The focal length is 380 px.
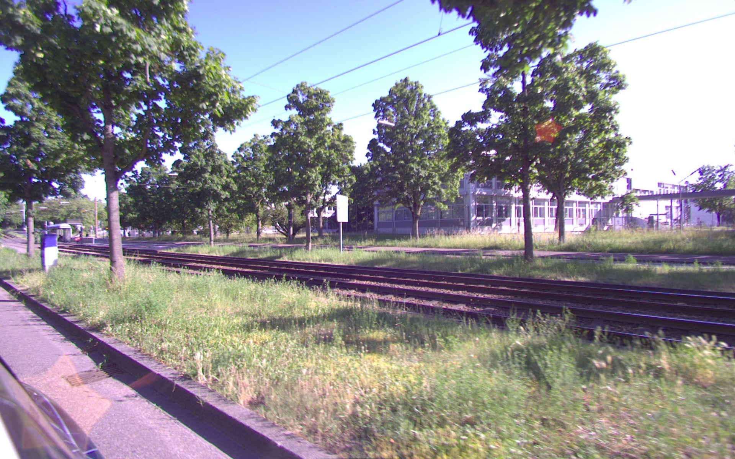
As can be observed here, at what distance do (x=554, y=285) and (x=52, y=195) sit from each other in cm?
2258

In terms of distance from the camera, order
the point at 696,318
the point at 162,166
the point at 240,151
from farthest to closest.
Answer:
1. the point at 240,151
2. the point at 162,166
3. the point at 696,318

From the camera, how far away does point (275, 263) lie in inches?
785

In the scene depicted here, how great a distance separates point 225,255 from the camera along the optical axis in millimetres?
24579

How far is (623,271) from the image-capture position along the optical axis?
11578 mm

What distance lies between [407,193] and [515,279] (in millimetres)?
21869

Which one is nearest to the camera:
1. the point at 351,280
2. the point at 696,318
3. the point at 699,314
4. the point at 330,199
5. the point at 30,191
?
the point at 696,318

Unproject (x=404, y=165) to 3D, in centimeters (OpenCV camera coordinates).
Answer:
(329, -466, 2921)

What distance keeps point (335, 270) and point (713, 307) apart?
11572 mm

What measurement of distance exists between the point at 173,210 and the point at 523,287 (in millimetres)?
67468

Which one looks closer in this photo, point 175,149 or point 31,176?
point 175,149

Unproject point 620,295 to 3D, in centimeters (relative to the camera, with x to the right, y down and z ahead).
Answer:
(634, 159, 935)

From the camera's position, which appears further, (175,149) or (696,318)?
(175,149)

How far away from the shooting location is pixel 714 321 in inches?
256

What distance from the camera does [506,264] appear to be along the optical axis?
1295cm

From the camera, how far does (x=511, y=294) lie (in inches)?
376

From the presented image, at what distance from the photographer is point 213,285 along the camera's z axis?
9331 millimetres

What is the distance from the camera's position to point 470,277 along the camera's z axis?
12.7 meters

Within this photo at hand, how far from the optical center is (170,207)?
62234mm

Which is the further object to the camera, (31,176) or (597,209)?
(597,209)

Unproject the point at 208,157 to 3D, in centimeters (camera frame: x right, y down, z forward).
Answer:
(-1167, -527, 2901)

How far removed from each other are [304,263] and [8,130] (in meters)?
14.8

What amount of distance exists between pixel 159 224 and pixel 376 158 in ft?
188
